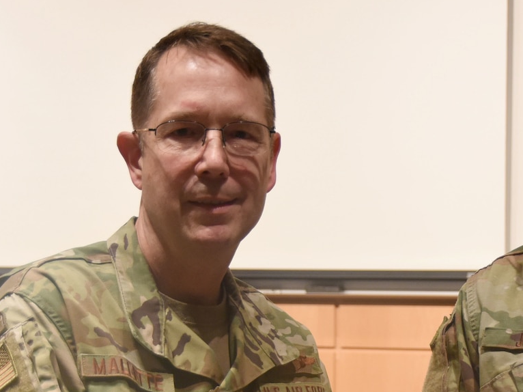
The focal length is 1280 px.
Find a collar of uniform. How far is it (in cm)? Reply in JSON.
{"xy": [178, 335], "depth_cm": 135.1}
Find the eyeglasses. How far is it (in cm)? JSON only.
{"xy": [198, 135], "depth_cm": 135.2}
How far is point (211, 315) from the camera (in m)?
1.42
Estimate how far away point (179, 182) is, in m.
1.34
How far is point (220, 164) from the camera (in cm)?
132.8
